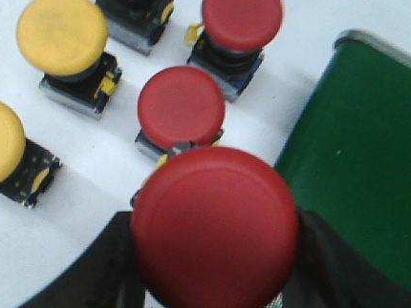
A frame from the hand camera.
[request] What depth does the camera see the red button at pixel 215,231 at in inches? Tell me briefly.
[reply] Measured from the camera, the red button at pixel 215,231 is 4.2 inches away.
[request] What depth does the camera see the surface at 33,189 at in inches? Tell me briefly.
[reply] Measured from the camera, the surface at 33,189 is 9.0 inches away.
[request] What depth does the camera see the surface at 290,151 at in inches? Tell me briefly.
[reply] Measured from the camera, the surface at 290,151 is 8.4 inches away.
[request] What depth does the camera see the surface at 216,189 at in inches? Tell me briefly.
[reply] Measured from the camera, the surface at 216,189 is 4.3 inches away.
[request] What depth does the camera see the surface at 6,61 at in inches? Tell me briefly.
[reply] Measured from the camera, the surface at 6,61 is 10.9 inches away.
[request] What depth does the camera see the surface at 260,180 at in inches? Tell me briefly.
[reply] Measured from the camera, the surface at 260,180 is 4.3 inches away.
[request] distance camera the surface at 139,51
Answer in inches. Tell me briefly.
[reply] In camera coordinates, the surface at 139,51 has a depth of 11.1 inches.
